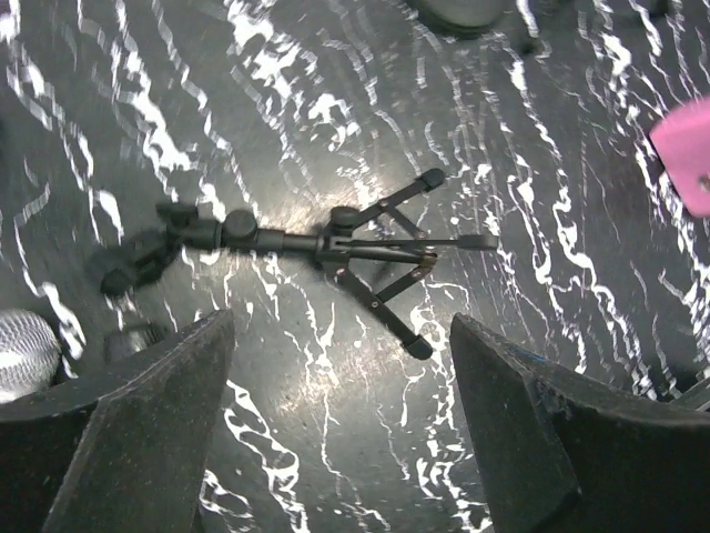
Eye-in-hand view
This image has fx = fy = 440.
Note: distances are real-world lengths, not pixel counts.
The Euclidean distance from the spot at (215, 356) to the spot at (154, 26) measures 30.6 cm.
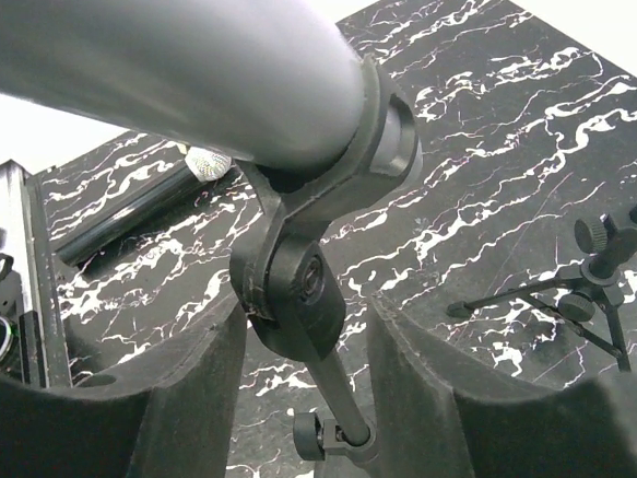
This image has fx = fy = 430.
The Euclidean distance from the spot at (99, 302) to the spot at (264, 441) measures 25.3 cm.
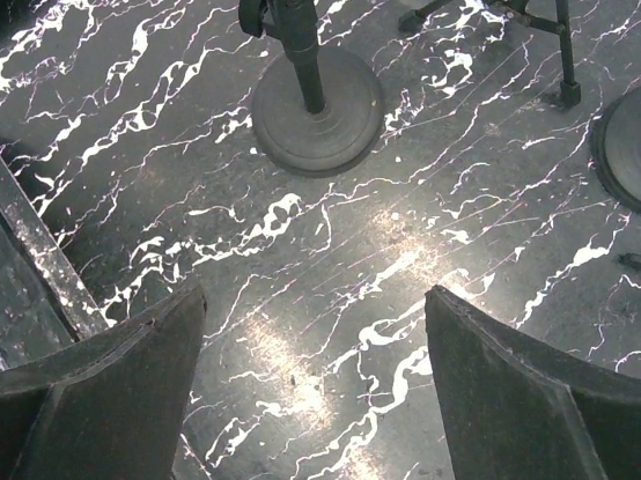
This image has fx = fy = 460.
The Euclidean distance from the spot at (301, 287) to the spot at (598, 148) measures 26.5 cm.
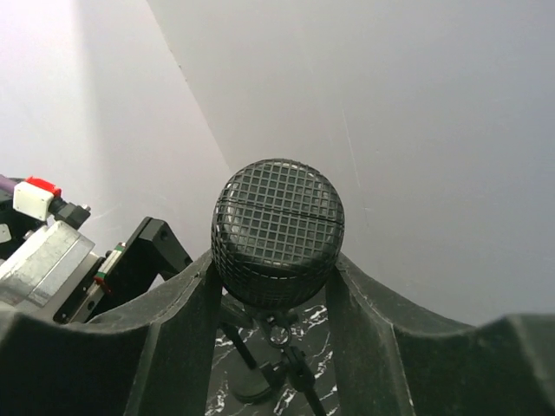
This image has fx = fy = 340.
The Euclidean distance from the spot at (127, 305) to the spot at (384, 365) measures 6.3 cm.
